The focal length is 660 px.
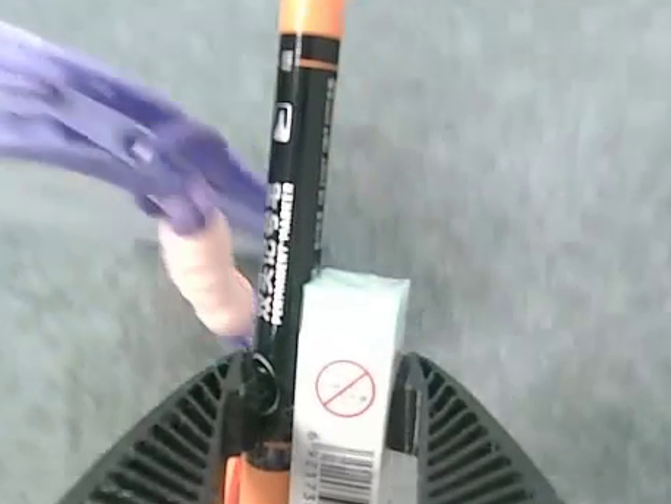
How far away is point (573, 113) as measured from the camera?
1.133ft

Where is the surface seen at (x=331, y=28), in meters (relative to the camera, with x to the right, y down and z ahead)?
(-0.001, -0.042, 0.126)

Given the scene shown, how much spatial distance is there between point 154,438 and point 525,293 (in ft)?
0.752

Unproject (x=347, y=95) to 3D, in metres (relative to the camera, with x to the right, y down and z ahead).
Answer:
(0.007, -0.089, 0.380)

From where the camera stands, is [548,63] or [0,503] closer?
[0,503]

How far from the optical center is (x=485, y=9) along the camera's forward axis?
15.55 inches

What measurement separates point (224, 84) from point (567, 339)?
0.247 metres

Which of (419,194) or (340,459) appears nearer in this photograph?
(340,459)

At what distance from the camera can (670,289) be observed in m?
0.288

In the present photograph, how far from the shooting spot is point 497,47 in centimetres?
37.9

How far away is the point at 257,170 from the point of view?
1.189 ft

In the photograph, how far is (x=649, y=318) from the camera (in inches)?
11.15

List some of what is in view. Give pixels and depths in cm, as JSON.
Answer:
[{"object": "small white rectangular block", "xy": [349, 457], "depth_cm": 12.2}, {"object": "black marker", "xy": [296, 194], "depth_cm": 12.7}]

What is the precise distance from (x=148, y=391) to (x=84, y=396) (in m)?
0.031

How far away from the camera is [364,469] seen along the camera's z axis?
122mm

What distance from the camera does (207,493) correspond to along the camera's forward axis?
93mm

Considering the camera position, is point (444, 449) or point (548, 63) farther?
point (548, 63)

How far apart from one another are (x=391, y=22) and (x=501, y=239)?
0.166 metres
